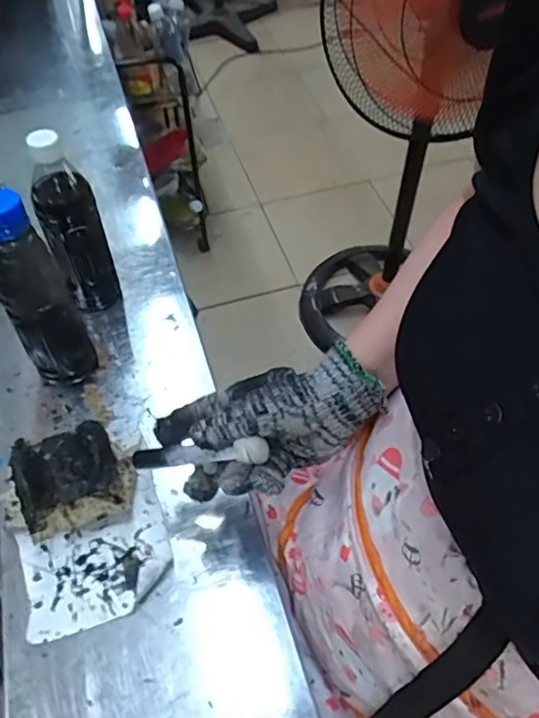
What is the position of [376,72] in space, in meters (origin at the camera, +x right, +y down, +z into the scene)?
(0.193, -0.517, 1.028)

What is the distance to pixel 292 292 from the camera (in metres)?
1.648

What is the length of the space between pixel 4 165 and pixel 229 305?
2.687 ft

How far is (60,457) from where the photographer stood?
492mm

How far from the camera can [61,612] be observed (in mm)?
478

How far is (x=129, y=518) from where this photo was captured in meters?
0.527

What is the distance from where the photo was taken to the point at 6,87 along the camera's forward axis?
1037 millimetres

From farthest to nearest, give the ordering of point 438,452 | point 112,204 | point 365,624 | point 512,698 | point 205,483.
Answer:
point 112,204 > point 205,483 > point 365,624 > point 512,698 > point 438,452

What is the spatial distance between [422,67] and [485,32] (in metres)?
0.267

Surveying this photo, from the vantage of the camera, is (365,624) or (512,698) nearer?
(512,698)

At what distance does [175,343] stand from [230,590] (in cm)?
31.0

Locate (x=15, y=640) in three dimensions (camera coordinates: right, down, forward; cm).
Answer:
(-20.9, 23.3, 47.1)

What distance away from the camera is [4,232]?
18.39 inches

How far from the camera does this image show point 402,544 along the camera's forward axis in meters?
0.378

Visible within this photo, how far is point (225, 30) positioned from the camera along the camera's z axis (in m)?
2.419

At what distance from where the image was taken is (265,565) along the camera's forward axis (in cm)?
50.9

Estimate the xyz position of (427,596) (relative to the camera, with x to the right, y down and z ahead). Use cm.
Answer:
(9.9, 14.9, 35.8)

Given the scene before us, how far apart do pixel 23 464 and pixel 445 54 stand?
103.1 centimetres

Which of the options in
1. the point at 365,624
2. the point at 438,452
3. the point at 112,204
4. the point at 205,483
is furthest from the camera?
the point at 112,204

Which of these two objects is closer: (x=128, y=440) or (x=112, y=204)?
(x=128, y=440)

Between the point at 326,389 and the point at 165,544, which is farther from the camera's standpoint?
the point at 165,544

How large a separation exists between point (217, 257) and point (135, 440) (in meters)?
1.269

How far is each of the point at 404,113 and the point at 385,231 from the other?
0.814 metres
